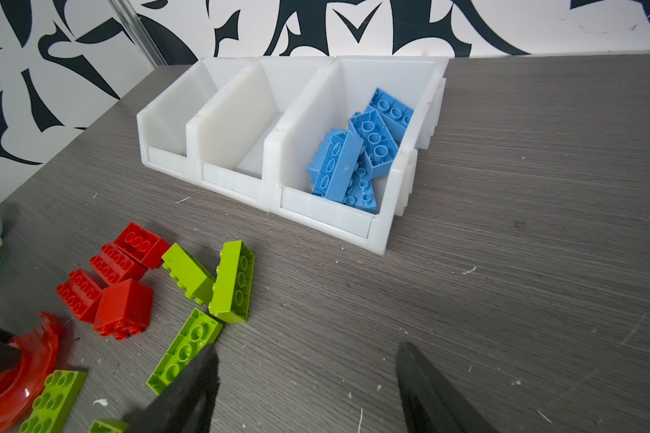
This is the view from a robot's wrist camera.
Input: To put the green brick at column 53, row 402 at the image centre by sliding the object itself, should it move right or left?
Output: Right.
Input: If the gripper must move toward the green brick at column 53, row 402, should it shift right or left in the camera image?
Output: Left.
